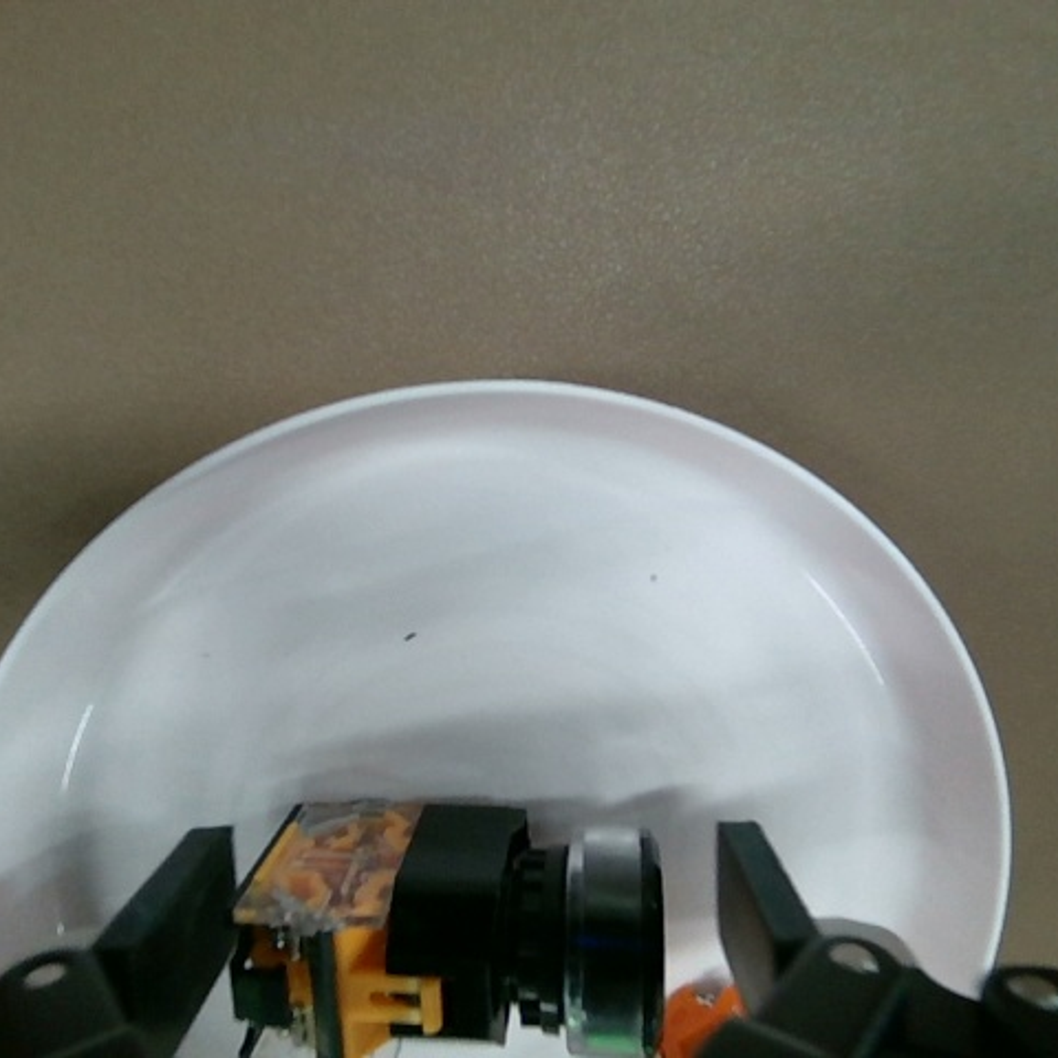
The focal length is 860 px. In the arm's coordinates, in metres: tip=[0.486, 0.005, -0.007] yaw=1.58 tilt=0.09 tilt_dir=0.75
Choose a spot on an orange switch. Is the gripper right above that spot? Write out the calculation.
Orange switch: at (450, 926)
Spot straight below the gripper: (475, 843)
Offset right in the picture ≈ -0.004 m
Offset up in the picture ≈ 0.006 m, after correcting for the viewing angle (in raw pixels, the point is below the landing spot)
Picture right, in the arm's axes = (cos(yaw), sin(yaw)) = (cos(1.58), sin(1.58)) = (-0.009, 1.000)
Picture up, in the arm's axes = (-sin(yaw), cos(yaw)) = (-1.000, -0.009)
Move = offset right × picture right + offset up × picture up = -0.004 × (-0.009, 1.000) + 0.006 × (-1.000, -0.009) = (-0.006, -0.004) m
Goal = tip + move = (0.486, 0.005) + (-0.006, -0.004) = (0.480, 0.001) m
Length of the move = √((-0.006)² + (-0.004)²) = 0.007 m
Lined up (within 0.02 m)? 0.007 < 0.02, so yes
